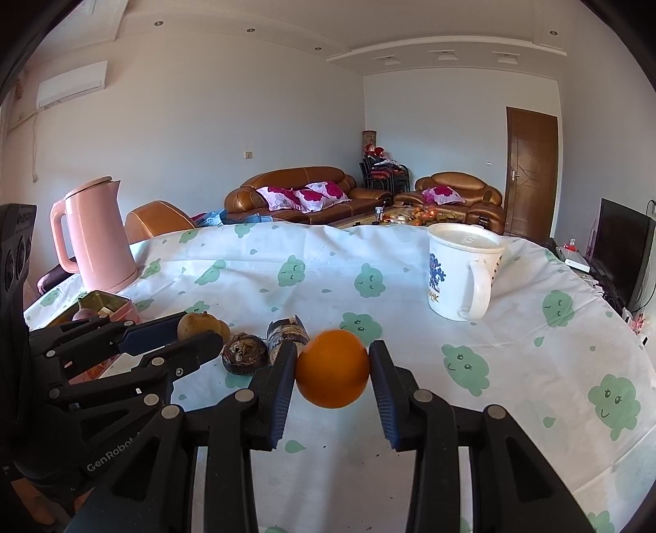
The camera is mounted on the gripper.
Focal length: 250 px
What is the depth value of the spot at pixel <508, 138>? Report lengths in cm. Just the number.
264.7
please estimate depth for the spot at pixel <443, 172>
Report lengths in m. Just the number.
3.338
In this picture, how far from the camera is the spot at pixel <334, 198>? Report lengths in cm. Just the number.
292.0
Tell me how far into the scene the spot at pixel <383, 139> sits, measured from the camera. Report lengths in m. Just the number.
3.937
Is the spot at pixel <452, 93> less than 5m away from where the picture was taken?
yes
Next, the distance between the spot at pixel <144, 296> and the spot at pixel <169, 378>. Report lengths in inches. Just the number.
13.4
